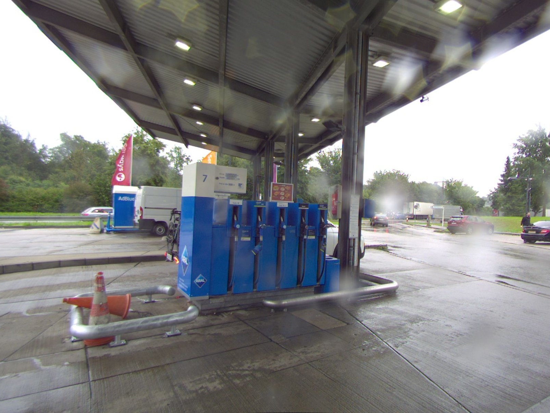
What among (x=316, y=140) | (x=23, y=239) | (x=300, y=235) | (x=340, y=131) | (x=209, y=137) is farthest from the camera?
(x=209, y=137)

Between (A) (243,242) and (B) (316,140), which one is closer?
(A) (243,242)

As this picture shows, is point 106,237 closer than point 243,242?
No

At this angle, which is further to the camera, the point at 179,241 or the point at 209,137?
the point at 209,137

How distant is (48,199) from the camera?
127 ft

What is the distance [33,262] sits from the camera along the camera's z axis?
7.98m

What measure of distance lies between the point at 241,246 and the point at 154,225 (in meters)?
13.7

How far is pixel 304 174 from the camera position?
2074 inches

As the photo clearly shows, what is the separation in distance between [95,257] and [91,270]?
3.73ft

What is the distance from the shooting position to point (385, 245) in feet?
44.3

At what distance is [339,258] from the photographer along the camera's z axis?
6386 millimetres

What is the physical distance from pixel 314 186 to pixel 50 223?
43.6m

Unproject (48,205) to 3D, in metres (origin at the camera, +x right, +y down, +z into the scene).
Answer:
(-24.84, -0.13, 38.60)

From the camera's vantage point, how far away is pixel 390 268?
834cm

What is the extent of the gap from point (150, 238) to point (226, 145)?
9311 millimetres

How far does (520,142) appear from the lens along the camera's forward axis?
51.6m

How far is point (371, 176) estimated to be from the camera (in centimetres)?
7474

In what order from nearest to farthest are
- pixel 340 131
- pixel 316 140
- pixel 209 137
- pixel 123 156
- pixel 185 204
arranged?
pixel 185 204 < pixel 340 131 < pixel 316 140 < pixel 209 137 < pixel 123 156

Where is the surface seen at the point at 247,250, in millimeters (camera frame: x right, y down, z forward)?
(-399, 621, 5060)

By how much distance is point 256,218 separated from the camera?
16.7 feet

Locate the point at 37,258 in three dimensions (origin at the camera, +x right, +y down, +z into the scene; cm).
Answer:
(-542, 116, 806)

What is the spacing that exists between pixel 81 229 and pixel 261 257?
17.8m

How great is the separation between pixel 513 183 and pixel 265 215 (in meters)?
50.4
